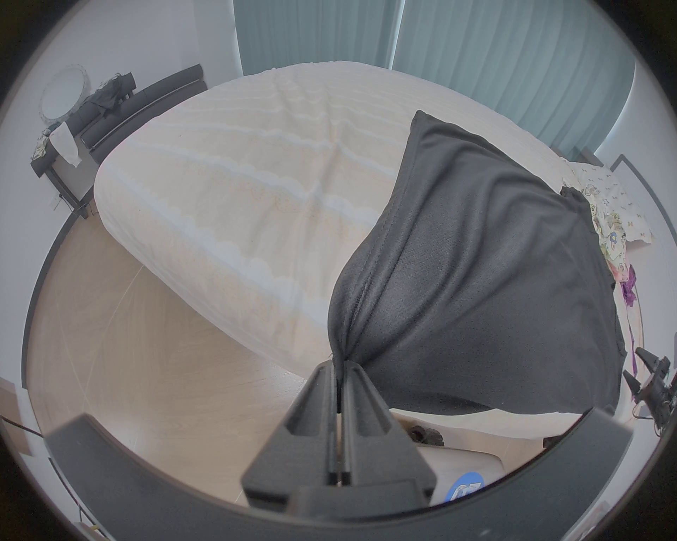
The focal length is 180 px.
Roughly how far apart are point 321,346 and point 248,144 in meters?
0.23

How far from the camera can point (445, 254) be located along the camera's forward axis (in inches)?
4.64

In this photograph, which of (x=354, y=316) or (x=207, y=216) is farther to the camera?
(x=207, y=216)

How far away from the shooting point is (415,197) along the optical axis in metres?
0.14

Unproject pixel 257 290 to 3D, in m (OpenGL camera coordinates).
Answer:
(-0.051, -0.013, -0.111)

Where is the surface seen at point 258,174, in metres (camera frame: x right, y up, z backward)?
(-0.074, 0.090, -0.152)

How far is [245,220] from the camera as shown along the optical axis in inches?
5.04

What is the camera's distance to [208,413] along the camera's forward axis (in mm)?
361

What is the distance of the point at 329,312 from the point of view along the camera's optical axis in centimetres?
10.2

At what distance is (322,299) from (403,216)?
0.09 meters

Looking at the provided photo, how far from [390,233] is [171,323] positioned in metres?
0.71

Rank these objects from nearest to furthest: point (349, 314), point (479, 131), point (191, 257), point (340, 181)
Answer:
point (349, 314)
point (191, 257)
point (340, 181)
point (479, 131)

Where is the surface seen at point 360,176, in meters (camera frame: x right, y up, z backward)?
(0.021, 0.087, -0.157)

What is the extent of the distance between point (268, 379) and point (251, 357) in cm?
7.7

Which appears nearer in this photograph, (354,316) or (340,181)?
(354,316)

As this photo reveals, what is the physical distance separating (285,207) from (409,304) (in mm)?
113

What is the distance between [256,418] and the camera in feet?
1.24

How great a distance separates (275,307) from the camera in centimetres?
10.9

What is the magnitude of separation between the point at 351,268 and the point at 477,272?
0.10 metres

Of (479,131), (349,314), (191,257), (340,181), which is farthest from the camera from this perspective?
(479,131)

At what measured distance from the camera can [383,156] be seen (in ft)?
0.59

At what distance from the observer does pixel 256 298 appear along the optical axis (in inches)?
4.38

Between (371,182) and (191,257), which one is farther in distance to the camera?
(371,182)
